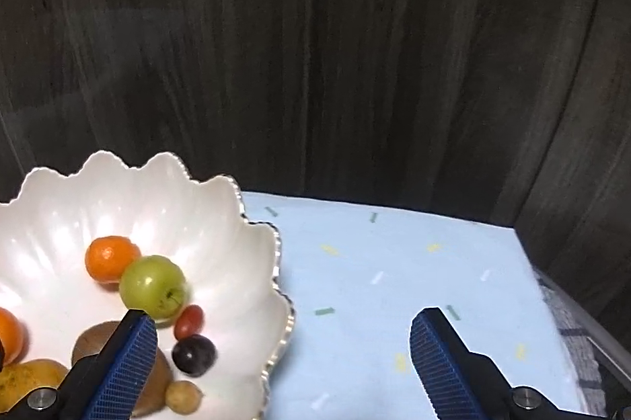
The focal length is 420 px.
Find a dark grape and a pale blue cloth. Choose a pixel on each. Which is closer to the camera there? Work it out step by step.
Dark grape: at (194, 354), depth ~ 24.7 cm
Pale blue cloth: at (412, 278), depth ~ 32.7 cm
Compare the depths: 24.7 < 32.7
Closer: dark grape
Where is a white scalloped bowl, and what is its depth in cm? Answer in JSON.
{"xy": [115, 169], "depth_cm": 33.4}
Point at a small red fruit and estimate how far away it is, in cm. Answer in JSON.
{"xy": [190, 322], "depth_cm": 27.6}
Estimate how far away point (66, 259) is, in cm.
32.1
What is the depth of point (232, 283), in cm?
29.5
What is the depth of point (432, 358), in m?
0.10
